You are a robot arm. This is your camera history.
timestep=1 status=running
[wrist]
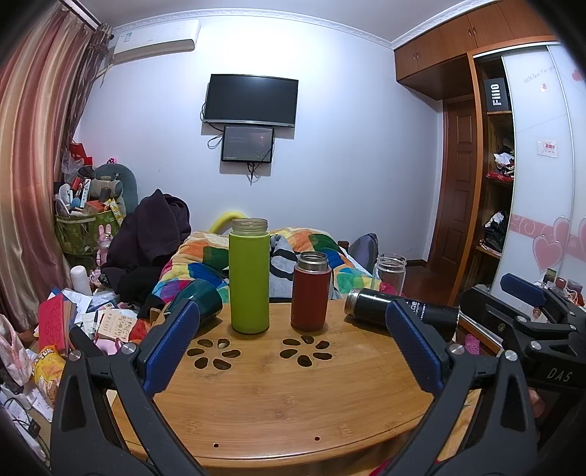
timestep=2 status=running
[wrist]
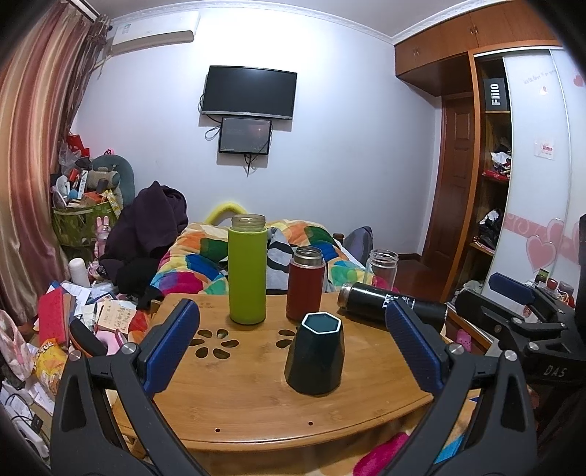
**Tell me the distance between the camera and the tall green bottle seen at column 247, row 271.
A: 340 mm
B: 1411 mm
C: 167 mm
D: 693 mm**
A

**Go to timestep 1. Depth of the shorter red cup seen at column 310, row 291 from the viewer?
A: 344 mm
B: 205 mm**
A

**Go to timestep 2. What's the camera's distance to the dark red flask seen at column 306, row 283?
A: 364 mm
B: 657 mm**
A

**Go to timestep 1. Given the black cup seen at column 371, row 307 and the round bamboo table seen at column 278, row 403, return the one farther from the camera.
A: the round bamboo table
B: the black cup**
B

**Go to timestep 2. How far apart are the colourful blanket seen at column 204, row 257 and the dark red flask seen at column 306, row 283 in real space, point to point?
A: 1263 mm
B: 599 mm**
B

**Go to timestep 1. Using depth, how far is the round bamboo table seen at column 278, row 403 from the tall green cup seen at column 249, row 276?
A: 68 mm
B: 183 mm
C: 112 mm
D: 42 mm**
B

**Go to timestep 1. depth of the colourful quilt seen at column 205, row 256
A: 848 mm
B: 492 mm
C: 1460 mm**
A

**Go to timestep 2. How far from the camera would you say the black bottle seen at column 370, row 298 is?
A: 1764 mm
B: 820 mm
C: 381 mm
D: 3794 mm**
C

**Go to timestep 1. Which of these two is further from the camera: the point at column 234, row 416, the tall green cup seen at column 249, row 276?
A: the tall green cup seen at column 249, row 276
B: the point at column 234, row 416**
A

